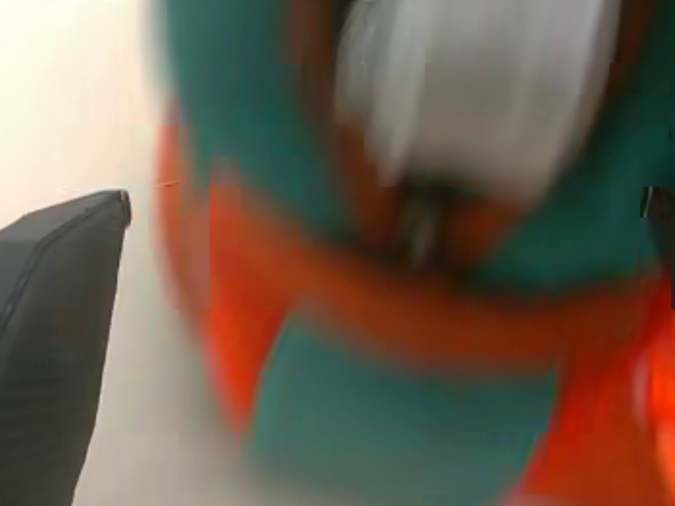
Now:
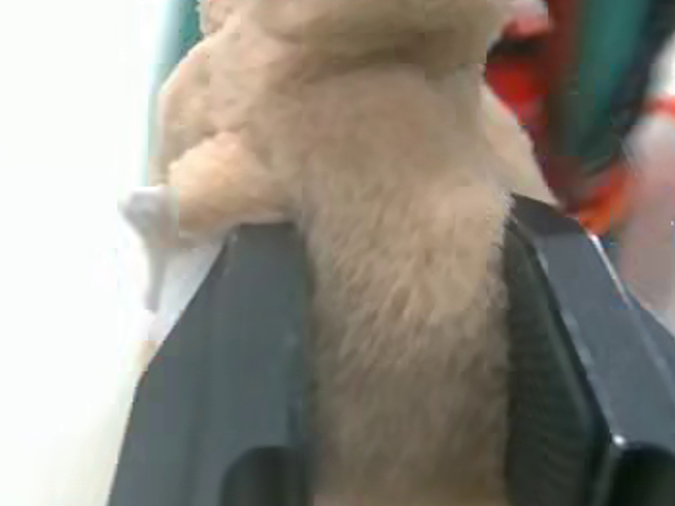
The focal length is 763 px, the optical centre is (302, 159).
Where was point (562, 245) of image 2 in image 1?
on the gripper
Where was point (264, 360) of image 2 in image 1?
moved
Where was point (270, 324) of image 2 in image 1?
moved
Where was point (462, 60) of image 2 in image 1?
moved
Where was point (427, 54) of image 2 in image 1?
moved
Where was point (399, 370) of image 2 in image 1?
moved
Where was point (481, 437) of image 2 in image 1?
moved
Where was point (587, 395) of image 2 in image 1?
on the gripper
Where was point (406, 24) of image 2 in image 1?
moved
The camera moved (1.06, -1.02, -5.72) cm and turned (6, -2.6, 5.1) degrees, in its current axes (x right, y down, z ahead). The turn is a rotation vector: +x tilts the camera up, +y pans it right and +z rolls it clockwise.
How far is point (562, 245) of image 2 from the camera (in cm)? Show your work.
Match in image 1: it moves with the camera, so can't triangulate
Depth by eye ≈ 7.2 cm
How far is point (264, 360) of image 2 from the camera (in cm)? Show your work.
Match in image 1: it moved, so can't triangulate
Depth by eye ≈ 6.3 cm
